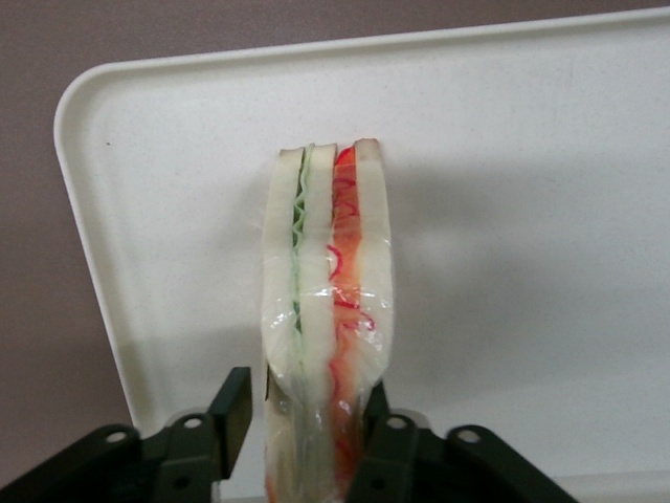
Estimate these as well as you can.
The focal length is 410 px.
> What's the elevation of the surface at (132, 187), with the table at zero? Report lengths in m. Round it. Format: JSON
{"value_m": 0.00}
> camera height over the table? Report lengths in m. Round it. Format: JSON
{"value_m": 0.20}
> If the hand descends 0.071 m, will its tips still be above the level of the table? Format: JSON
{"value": false}
